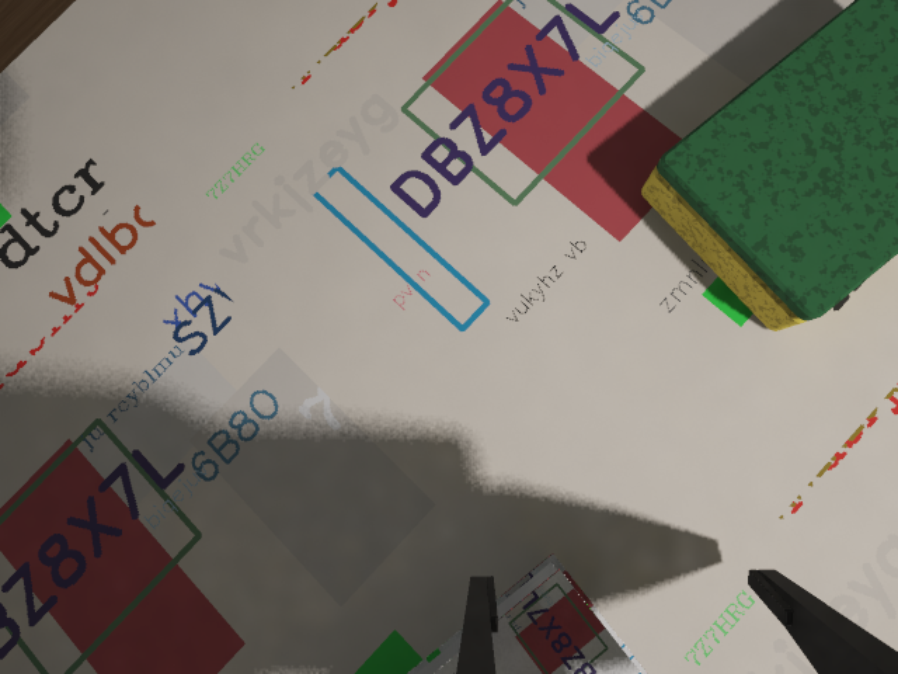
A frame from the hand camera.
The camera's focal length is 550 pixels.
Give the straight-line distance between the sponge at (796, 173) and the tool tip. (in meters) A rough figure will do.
The gap is 0.13 m.
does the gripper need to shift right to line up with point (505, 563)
no
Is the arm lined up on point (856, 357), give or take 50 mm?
no
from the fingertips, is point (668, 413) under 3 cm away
no
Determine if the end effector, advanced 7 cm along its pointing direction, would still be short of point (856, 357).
no
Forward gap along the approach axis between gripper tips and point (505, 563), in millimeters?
16 mm ahead.
